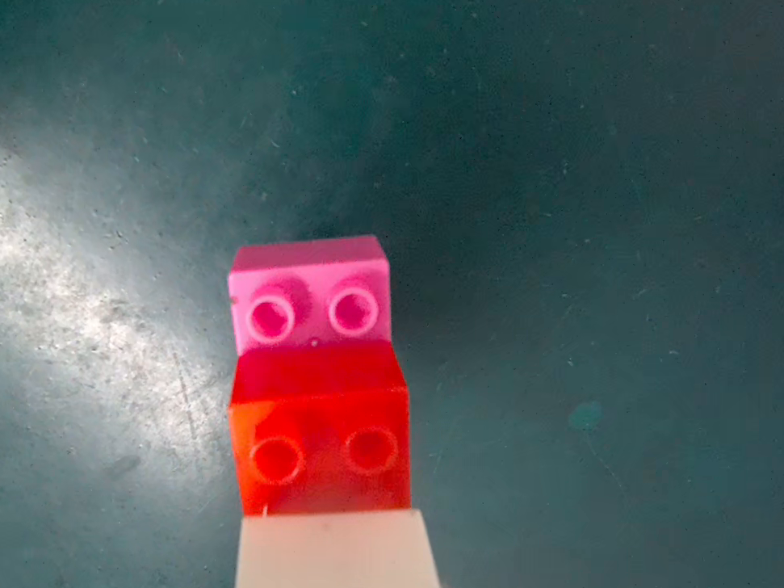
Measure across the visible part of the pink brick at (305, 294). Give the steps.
Physical size ~ 3.3 cm
Edges: (231, 301), (388, 287)
Size in the image = sqrt((388 - 231)**2 + (301 - 287)**2) = 158 px
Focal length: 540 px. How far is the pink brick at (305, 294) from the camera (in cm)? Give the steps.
Distance from the camera = focal length * physical size / size in the image = 540 * 3.3 / 158 = 11.3 cm
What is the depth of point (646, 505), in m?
0.256
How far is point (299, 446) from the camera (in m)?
0.101
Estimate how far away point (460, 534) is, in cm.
25.7
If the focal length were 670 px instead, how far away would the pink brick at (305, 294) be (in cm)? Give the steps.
Distance from the camera = focal length * physical size / size in the image = 670 * 3.3 / 158 = 14.0 cm
